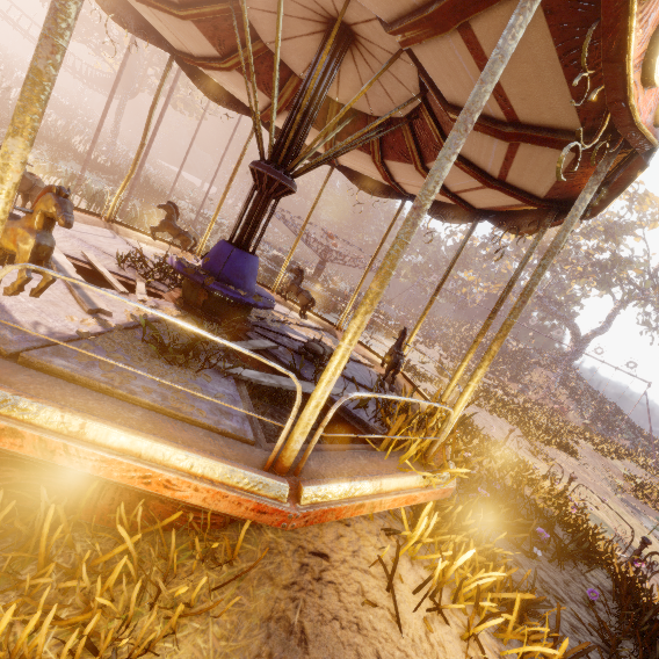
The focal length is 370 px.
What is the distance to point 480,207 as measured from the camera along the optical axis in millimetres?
6455

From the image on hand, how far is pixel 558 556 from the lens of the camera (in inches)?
204

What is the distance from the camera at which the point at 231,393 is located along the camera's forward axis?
336 centimetres

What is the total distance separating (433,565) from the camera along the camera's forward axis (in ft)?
9.53

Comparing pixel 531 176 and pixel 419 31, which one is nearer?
pixel 419 31

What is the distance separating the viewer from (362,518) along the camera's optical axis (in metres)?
3.19

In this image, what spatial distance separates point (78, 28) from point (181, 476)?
39.4 m

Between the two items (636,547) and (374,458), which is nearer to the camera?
(374,458)

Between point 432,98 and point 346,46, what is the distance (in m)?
1.40

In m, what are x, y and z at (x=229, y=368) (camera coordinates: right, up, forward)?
(-0.98, -0.38, 3.67)

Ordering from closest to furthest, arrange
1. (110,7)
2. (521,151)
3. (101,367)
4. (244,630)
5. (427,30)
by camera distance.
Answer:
(244,630) → (101,367) → (427,30) → (521,151) → (110,7)

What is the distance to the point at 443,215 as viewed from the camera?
302 inches

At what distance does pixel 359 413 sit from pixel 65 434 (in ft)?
10.0

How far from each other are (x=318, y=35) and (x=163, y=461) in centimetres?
585

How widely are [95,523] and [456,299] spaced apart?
81960 mm

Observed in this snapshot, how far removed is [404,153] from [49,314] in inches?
218

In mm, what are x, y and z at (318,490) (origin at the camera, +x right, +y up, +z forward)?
(-67, -1013, 2342)

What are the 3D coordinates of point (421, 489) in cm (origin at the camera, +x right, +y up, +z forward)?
(80, -138, 320)

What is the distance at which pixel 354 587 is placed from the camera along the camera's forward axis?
244 centimetres

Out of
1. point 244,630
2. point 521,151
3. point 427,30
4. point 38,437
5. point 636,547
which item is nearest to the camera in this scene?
point 38,437

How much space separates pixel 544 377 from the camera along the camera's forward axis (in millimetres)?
41415

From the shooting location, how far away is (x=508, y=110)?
3437 millimetres

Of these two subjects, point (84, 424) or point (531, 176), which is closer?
point (84, 424)
